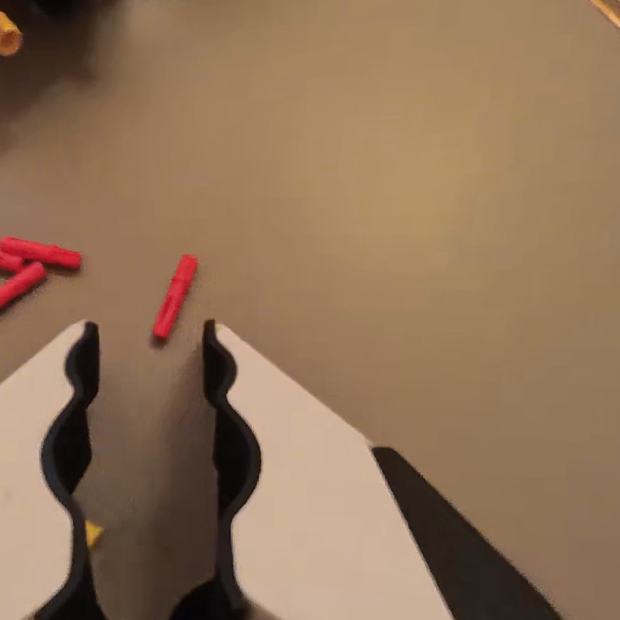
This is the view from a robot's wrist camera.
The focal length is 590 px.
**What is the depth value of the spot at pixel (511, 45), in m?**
0.192 m.

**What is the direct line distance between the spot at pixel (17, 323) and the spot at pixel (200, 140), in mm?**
73 mm.

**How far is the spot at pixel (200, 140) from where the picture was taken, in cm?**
17.3 cm.

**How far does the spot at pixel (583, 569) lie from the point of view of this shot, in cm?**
15.4 cm.

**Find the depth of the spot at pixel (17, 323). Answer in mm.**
151 mm.

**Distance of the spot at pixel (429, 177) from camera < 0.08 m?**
No.

